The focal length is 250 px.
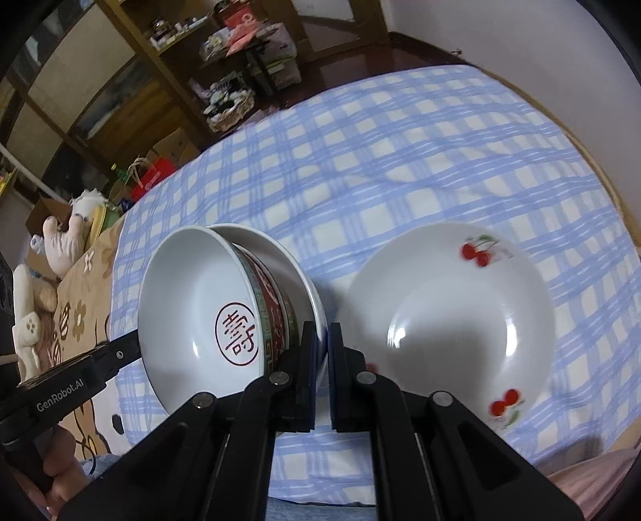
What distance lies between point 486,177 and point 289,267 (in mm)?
241

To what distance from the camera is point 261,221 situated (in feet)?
0.916

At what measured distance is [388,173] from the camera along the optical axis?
0.263 meters

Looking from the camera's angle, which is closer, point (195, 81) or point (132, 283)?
point (132, 283)

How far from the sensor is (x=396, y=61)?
1.178 meters

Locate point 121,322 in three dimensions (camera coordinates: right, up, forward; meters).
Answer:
(-0.339, -0.096, 0.313)

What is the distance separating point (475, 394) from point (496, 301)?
0.261ft

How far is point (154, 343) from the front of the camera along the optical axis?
0.136m

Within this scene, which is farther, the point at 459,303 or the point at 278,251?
the point at 459,303

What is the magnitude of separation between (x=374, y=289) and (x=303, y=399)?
137mm

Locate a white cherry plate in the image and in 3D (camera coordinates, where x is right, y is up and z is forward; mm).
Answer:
(448, 320), at (107, -46, 183)

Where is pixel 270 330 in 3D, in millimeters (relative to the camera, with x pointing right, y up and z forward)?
(-20, -26, 97)

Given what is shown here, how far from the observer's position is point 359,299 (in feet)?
0.632

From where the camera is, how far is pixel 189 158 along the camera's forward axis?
3.338ft

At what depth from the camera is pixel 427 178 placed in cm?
24.1

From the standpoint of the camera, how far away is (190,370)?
0.474 ft

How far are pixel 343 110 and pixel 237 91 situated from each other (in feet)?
3.501
